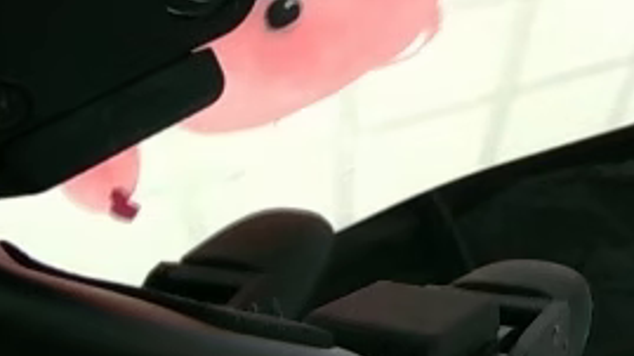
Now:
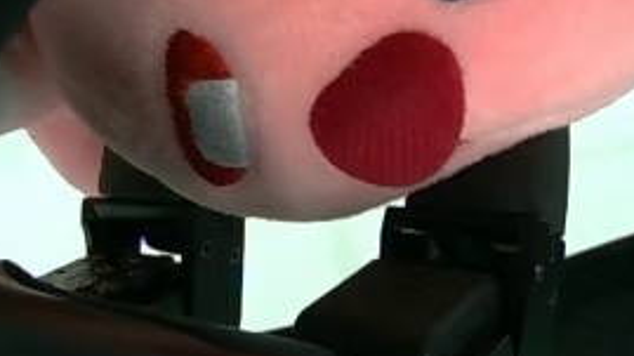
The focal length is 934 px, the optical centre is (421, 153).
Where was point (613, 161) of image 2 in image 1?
[400, 131]
